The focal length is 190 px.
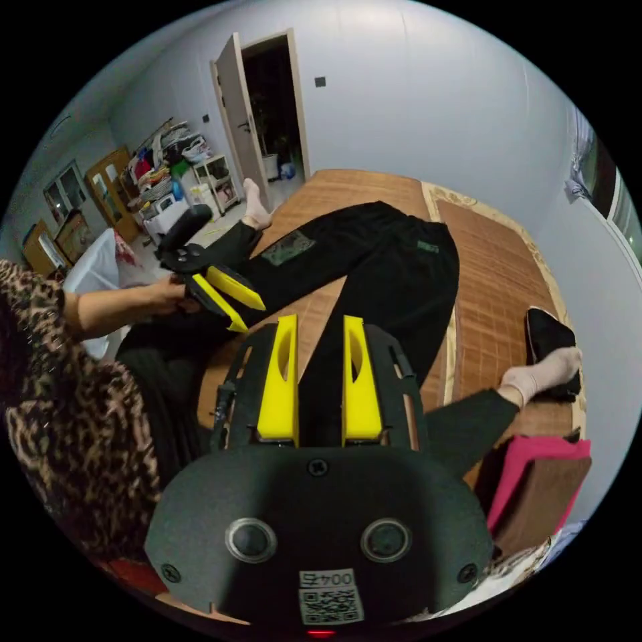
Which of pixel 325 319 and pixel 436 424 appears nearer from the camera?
pixel 436 424

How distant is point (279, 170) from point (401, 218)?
3442 mm

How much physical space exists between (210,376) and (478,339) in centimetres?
78.1

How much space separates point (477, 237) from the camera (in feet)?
2.230

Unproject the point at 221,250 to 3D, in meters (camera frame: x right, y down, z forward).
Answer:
(-0.377, -0.280, 0.599)

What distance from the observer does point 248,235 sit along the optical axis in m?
0.682

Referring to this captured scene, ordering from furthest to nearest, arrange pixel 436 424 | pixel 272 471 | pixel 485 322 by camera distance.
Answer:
pixel 485 322
pixel 436 424
pixel 272 471

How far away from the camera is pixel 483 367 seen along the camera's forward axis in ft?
1.289

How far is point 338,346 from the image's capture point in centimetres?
46.8

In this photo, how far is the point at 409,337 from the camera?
45.7 cm

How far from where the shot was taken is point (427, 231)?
0.663m

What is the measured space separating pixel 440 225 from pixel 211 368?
3.397ft

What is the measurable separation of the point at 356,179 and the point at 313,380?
1319 mm

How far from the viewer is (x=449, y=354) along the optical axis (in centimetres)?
42.5

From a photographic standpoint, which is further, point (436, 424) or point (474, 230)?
point (474, 230)

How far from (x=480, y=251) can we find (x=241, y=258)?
1033 mm

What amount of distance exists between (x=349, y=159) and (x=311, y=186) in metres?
1.109

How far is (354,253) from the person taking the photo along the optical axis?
60.2 cm

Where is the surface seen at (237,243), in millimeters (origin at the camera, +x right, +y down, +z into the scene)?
(-334, -323, 640)

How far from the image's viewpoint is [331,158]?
1.599 m

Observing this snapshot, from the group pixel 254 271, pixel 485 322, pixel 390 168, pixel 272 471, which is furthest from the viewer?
pixel 390 168

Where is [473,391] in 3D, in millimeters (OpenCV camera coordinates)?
(387, 168, 368)

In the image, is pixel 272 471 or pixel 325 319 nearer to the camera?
pixel 272 471
